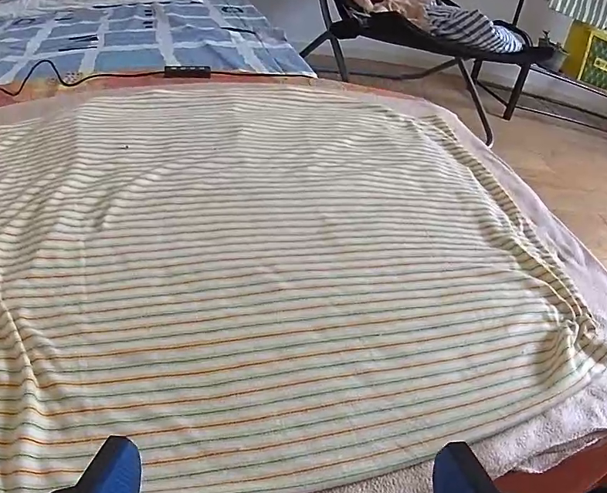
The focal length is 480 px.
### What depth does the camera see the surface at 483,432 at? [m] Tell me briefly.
About 0.262 metres from the camera.

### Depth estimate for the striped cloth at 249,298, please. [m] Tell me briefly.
0.314 metres or so.

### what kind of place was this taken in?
it looks like a room indoors, with fabric spread out and a bare floor behind it.

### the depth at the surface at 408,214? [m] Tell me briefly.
The surface at 408,214 sits about 0.438 metres away.

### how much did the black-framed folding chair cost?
can't tell the price of it from a photo.

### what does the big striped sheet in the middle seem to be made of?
soft woven fabric

